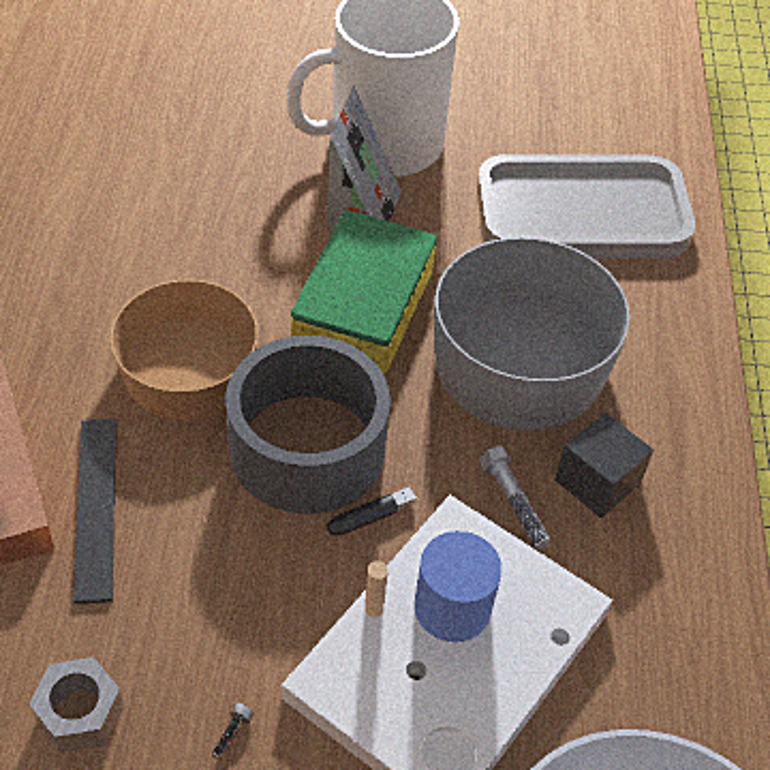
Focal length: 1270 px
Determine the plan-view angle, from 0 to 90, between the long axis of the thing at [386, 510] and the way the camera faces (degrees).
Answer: 58
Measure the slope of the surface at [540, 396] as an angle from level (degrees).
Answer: 87
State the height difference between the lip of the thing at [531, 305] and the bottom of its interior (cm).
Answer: 5
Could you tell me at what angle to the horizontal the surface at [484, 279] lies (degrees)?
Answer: 84
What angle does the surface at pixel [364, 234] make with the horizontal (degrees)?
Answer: 0
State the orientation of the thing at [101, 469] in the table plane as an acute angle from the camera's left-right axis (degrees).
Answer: 83
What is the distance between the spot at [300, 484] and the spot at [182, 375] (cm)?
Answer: 12
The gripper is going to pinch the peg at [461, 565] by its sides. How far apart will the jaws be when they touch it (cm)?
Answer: 4
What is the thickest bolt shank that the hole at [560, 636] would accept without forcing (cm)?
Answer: 1
